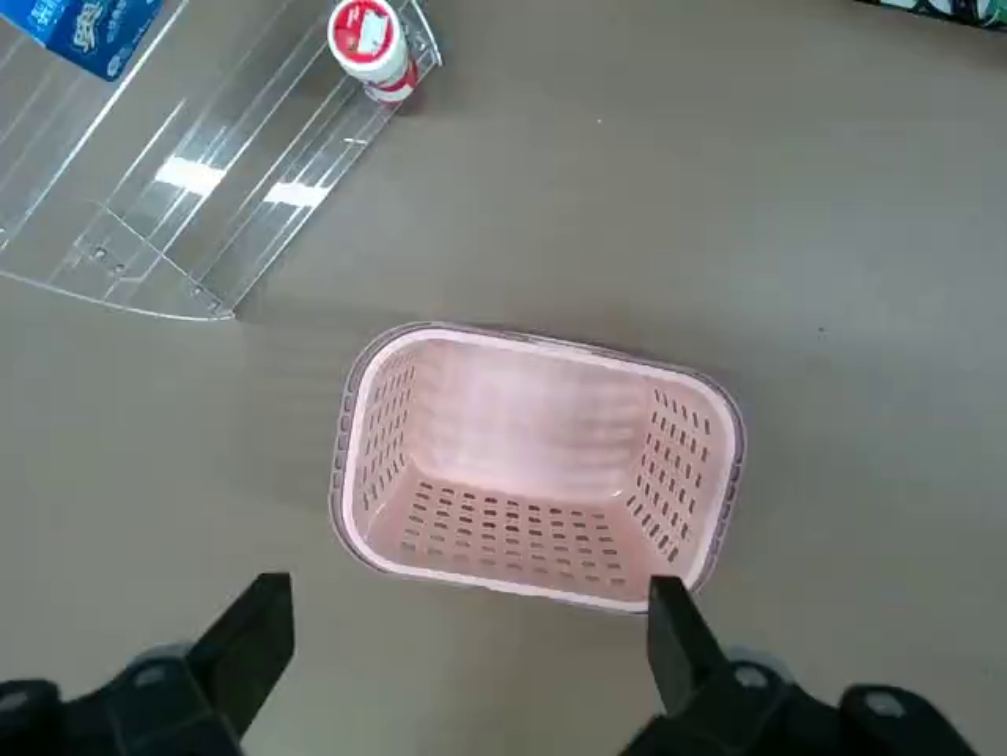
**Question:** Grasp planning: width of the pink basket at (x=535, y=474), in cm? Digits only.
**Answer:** 20.0

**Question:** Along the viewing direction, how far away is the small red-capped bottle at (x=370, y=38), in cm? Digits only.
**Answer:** 44.5

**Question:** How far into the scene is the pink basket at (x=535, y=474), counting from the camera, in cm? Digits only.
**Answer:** 62.9

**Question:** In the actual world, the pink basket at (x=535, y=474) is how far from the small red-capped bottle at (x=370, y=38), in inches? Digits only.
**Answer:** 16.3

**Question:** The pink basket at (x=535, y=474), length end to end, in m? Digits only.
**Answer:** 0.299

